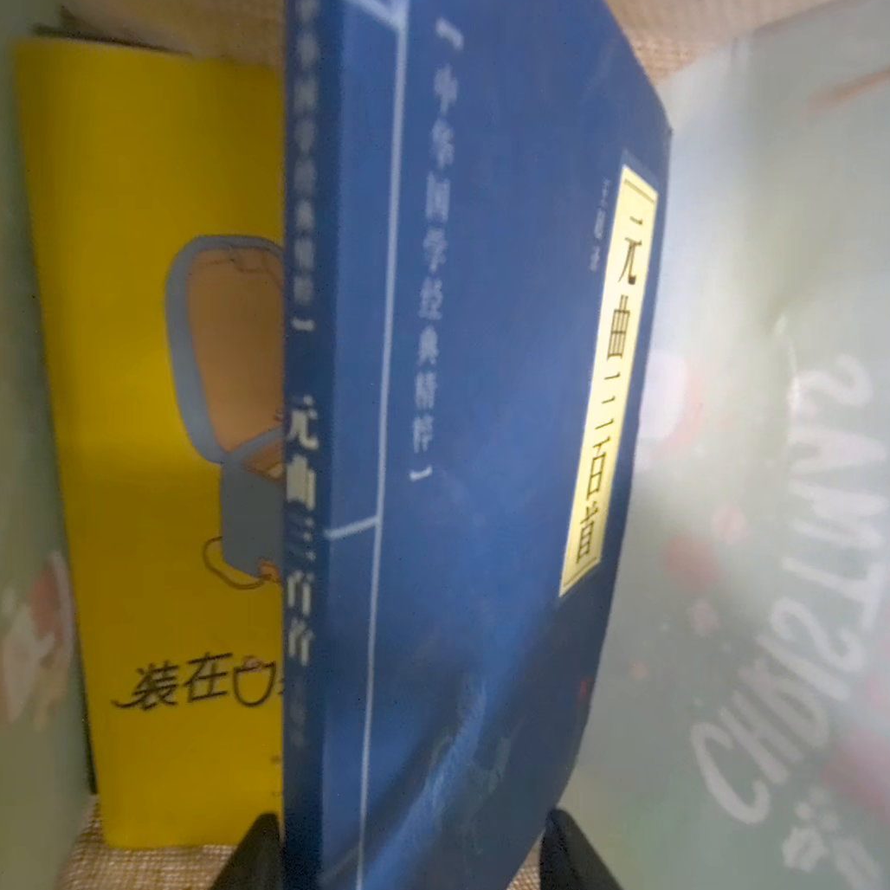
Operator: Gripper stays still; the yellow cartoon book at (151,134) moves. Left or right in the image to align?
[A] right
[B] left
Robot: A
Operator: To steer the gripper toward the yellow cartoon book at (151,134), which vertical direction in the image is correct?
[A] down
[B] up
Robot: B
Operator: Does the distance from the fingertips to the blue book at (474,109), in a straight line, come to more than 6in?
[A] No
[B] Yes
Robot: A
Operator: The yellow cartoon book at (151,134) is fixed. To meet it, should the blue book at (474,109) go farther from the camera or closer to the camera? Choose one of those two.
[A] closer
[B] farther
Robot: B
